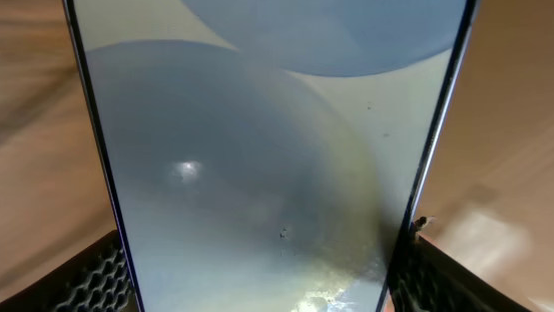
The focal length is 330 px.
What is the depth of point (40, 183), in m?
0.23
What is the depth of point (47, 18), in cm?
15.6
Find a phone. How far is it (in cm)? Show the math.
Pixel: (270, 59)
Edges: (94, 131), (438, 131)
Size in pixels = 438 - 94 = 344 px
Physical size: about 7.7 cm
Distance = focal length * physical size / size in pixels = 330 * 7.7 / 344 = 7.4 cm
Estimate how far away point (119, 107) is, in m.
0.07
